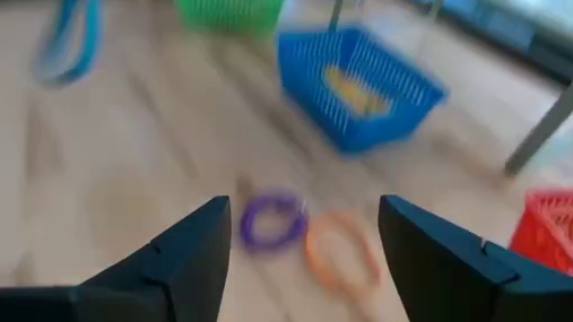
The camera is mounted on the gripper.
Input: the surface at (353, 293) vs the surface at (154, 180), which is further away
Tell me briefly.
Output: the surface at (154, 180)
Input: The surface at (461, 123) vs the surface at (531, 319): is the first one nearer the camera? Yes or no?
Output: No.
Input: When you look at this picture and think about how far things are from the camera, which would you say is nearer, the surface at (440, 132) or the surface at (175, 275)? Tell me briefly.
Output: Going with the surface at (175, 275).
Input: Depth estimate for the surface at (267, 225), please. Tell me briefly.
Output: Looks like 11.2 in.
